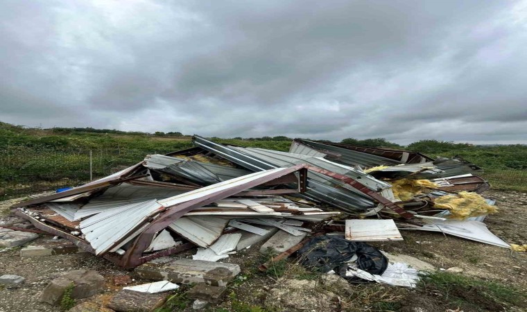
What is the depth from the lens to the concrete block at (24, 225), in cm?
443.8
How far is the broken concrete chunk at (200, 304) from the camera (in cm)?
243.6
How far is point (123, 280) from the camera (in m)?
2.80
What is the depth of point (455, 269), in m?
3.45
